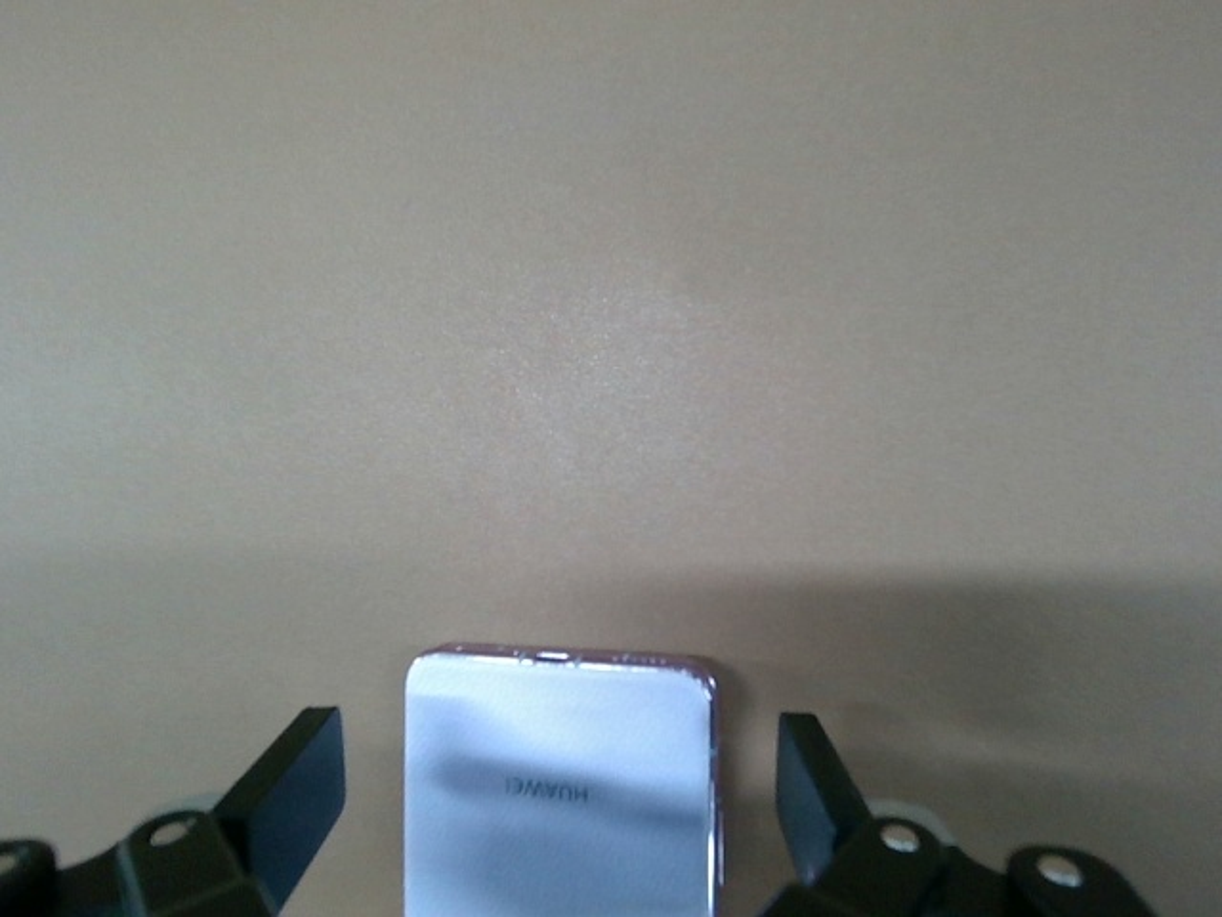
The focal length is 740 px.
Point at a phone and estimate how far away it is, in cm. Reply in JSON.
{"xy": [562, 791], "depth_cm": 17.8}
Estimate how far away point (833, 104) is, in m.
0.181
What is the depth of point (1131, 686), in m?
0.162
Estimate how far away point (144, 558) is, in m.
0.215
